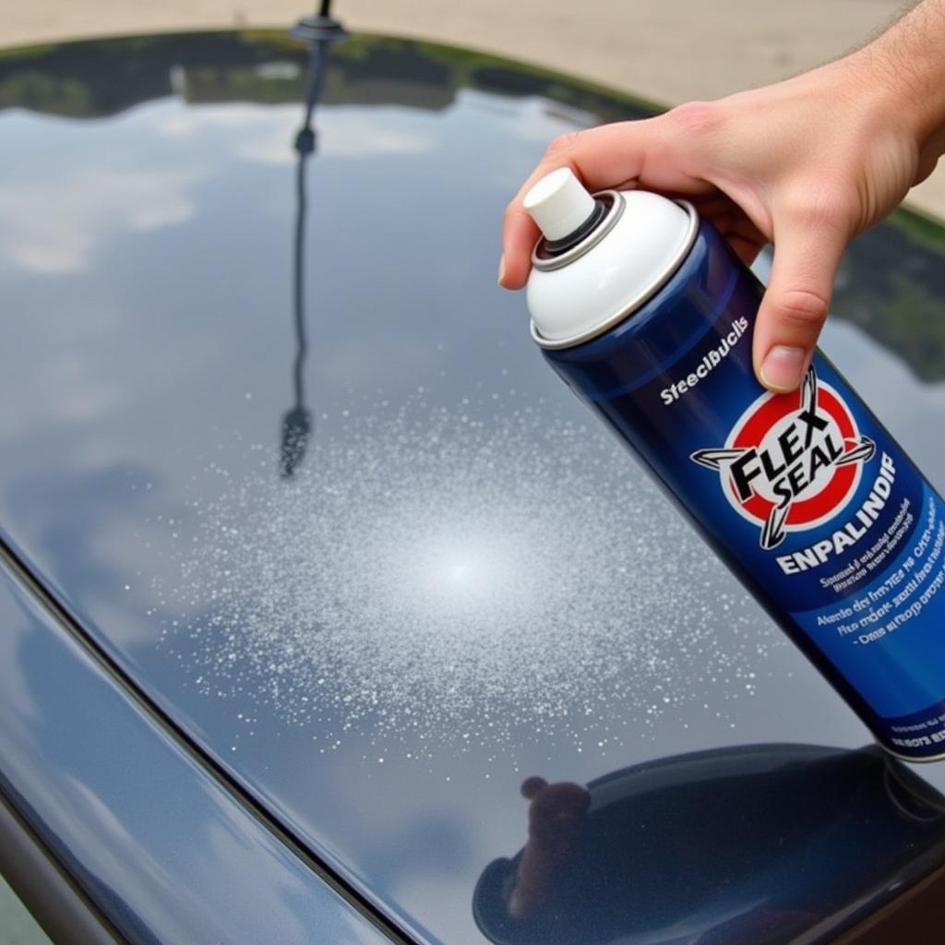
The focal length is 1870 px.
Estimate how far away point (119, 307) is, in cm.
80.7
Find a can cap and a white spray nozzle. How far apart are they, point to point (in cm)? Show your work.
Can cap: at (600, 260), depth ≈ 59.1 cm
White spray nozzle: at (558, 203), depth ≈ 59.9 cm
Gap in the image plane ≈ 2.3 cm
Depth gap = 59.9 - 59.1 = 0.8 cm
Distance = √(gap in the image plane² + depth gap²) = √(2.3² + 0.8²) = 2.4 cm
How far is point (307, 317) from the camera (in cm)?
81.1
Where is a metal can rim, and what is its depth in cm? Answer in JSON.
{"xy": [638, 298], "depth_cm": 58.5}
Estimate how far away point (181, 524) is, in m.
0.70
